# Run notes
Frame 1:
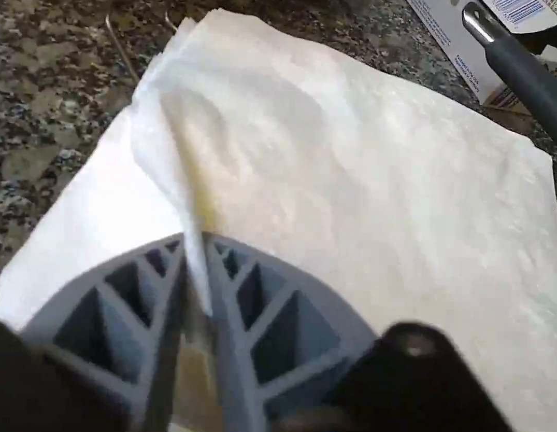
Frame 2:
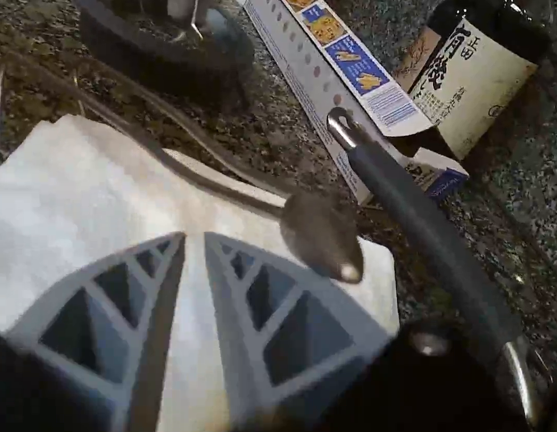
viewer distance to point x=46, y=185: 17.5 cm
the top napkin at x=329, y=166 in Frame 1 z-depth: 17.1 cm
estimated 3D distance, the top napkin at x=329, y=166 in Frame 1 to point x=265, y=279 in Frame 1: 7.2 cm
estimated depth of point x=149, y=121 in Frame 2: 31.5 cm
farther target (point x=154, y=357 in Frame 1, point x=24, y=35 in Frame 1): Point x=24, y=35 in Frame 1
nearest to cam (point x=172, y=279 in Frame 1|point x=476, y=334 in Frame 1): Point x=172, y=279 in Frame 1
